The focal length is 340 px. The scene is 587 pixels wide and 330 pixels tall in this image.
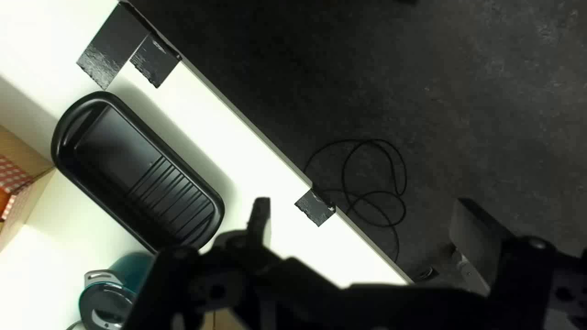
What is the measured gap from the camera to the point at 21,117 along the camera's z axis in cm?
48.8

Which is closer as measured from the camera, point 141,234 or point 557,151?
point 141,234

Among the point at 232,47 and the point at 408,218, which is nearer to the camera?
the point at 232,47

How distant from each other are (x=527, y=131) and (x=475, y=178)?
0.721ft

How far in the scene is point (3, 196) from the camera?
42.6 cm

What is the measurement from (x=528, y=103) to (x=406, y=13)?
1.630 ft

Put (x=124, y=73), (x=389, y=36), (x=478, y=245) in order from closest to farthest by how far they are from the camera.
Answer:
(x=478, y=245), (x=124, y=73), (x=389, y=36)

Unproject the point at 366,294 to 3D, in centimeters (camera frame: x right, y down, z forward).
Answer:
(1.9, 3.4, 9.0)

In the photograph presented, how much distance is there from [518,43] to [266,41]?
0.802 metres

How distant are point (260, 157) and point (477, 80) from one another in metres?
0.944

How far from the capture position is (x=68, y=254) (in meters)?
0.565

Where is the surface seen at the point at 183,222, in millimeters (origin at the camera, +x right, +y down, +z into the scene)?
(-169, 87, 511)

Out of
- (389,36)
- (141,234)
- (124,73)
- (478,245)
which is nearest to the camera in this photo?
(478,245)

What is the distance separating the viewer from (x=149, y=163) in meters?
0.484

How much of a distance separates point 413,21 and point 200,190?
93.8 centimetres

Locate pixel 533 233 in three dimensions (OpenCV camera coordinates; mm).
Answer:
(877, 247, 1238)

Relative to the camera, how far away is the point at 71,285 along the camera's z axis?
1.929 feet

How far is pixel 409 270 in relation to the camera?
1.367m

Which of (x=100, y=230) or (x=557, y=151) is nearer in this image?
(x=100, y=230)

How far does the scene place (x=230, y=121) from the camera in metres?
0.448

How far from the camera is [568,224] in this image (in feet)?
3.973

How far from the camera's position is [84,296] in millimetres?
478

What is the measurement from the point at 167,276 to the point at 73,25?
470 mm
